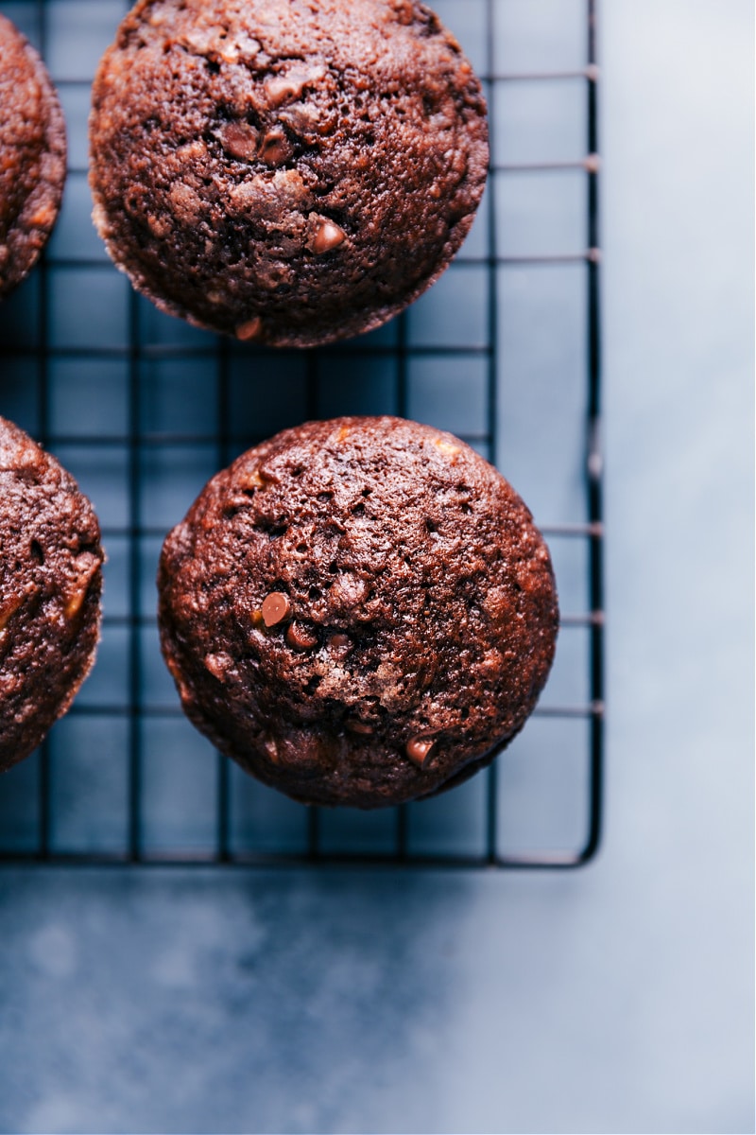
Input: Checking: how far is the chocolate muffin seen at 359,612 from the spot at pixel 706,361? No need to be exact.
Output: Roughly 107 mm.
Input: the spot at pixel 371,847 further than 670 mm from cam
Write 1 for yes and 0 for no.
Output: 0
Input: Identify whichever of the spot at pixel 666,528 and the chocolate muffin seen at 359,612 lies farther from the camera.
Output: The spot at pixel 666,528.
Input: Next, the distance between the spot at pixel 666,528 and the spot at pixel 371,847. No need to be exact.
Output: Roughly 98 mm.
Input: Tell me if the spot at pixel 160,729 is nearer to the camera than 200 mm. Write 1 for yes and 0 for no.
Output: 0
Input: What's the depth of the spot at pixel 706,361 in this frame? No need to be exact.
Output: Roughly 287 mm.
